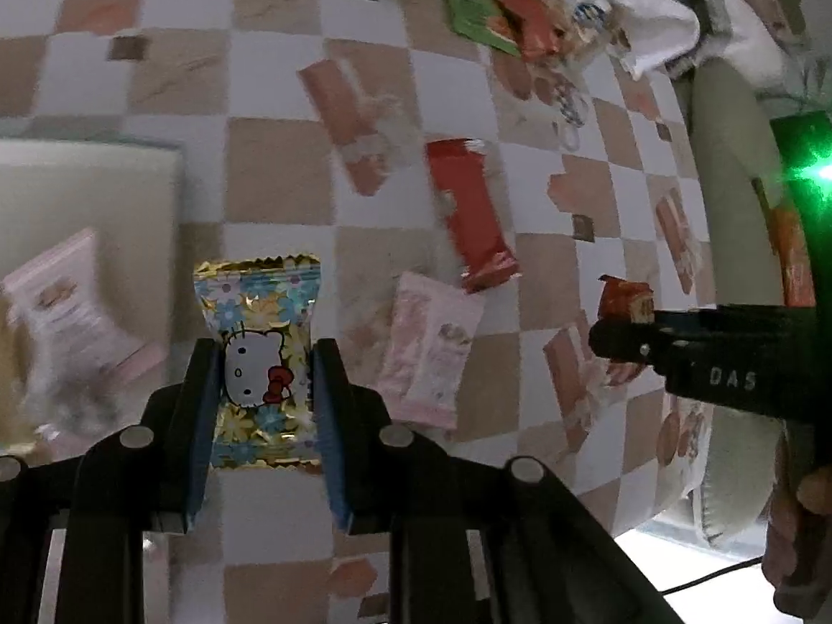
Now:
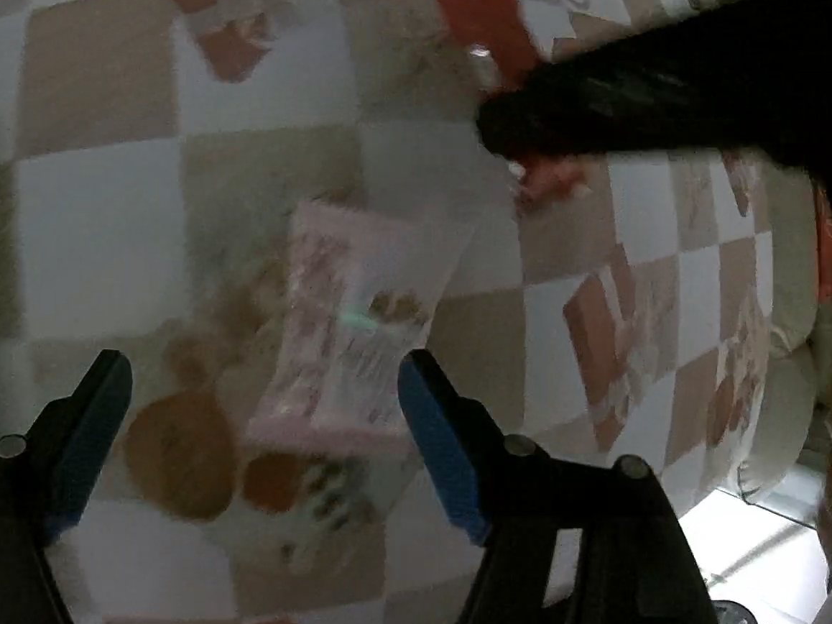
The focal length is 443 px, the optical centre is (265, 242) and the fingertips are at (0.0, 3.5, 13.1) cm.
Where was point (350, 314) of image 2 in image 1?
[430, 335]
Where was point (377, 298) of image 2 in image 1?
[443, 327]
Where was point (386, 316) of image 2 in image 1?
[448, 337]
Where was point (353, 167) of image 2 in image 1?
[430, 254]
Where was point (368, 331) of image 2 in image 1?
[439, 345]
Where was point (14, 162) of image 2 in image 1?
[221, 224]
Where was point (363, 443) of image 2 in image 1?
[432, 415]
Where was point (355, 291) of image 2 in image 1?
[432, 323]
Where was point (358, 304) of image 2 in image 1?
[433, 330]
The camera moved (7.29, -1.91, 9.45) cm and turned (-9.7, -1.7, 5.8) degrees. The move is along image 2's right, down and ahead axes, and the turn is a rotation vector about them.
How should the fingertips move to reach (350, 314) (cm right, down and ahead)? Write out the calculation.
Match in image 1: (430, 335)
Lens distortion: too large to triangulate
Depth by eye ≈ 13.2 cm
Right of the camera = (x - centre x) * depth / focal length = (350 - 265) * 13.2 / 443 = 2.5 cm
Down from the camera = (y - centre y) * depth / focal length = (314 - 242) * 13.2 / 443 = 2.1 cm
From the fingertips = (right, down, depth) - fingertips = (2.5, 2.1, 13.2) - (0.0, 3.5, 13.1) = (2.5, -1.4, 0.1) cm
Between the fingers? maybe
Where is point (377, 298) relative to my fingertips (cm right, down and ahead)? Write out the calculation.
Match in image 1: (443, 327)
Lens distortion: too large to triangulate
Depth by eye ≈ 13.4 cm
Right of the camera = (x - centre x) * depth / focal length = (377 - 265) * 13.4 / 443 = 3.4 cm
Down from the camera = (y - centre y) * depth / focal length = (298 - 242) * 13.4 / 443 = 1.7 cm
From the fingertips = (right, down, depth) - fingertips = (3.4, 1.7, 13.4) - (0.0, 3.5, 13.1) = (3.4, -1.8, 0.3) cm
Between the fingers? maybe
